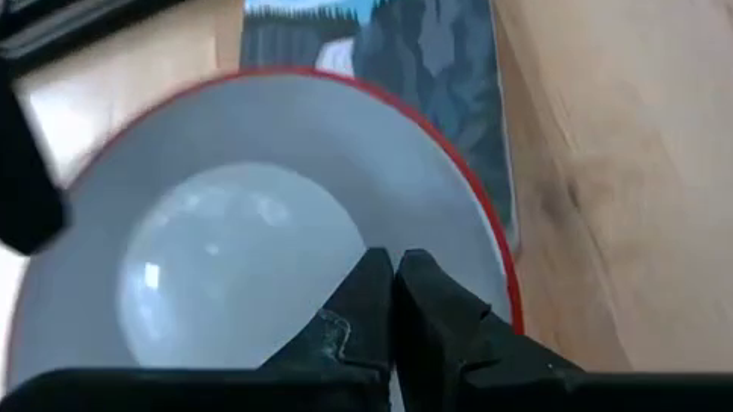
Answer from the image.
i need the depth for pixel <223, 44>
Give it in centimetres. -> Around 31.7 centimetres.
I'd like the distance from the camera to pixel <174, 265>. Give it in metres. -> Around 0.139 metres.
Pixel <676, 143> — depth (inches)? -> Around 8.2 inches.
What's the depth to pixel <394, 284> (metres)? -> Around 0.089 metres.
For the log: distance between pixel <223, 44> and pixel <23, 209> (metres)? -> Around 0.250 metres.
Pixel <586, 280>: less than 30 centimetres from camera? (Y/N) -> Y.
